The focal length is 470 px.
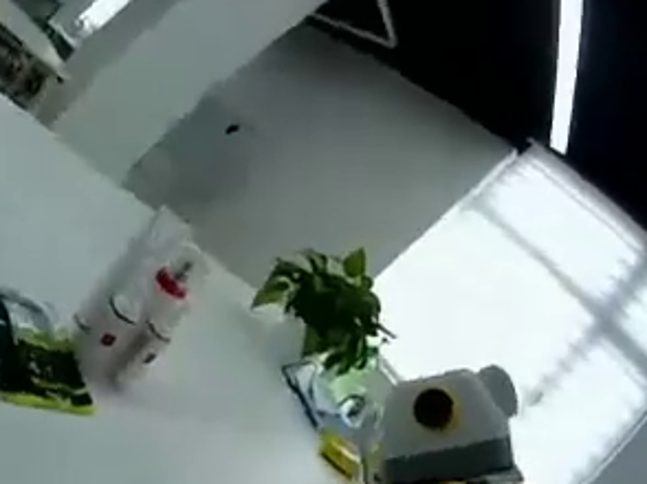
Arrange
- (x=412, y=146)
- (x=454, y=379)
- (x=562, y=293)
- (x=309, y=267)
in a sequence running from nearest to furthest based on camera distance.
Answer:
(x=454, y=379) < (x=309, y=267) < (x=562, y=293) < (x=412, y=146)

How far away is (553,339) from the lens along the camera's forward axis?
7.898 feet

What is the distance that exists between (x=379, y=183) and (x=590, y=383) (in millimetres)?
1844

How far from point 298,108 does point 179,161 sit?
3.384 ft

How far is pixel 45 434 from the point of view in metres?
0.31

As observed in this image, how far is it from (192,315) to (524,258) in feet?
7.49

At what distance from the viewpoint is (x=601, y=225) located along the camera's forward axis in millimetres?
2605

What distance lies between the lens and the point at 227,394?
74.0cm

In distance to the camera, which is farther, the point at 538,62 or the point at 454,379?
the point at 538,62

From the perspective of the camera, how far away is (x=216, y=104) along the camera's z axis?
12.394 ft

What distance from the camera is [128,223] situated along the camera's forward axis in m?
1.07

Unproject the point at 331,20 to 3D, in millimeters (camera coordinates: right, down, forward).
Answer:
(34, -1927, 3716)

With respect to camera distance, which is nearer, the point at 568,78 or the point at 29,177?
the point at 29,177

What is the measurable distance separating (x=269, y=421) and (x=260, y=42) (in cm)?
283.3

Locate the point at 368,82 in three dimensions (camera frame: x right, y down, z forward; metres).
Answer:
(0.332, -1.262, 3.502)

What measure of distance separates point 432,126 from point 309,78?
44.17 inches

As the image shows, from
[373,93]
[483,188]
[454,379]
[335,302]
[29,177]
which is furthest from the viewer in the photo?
[373,93]

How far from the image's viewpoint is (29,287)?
1.517 feet

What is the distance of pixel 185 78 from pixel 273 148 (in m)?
0.88

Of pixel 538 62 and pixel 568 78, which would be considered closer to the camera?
pixel 568 78

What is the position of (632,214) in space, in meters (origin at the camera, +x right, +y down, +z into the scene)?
(1.994, -0.254, 2.557)

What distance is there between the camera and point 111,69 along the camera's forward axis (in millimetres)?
2478

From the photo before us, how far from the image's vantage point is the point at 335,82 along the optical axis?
11.725 feet
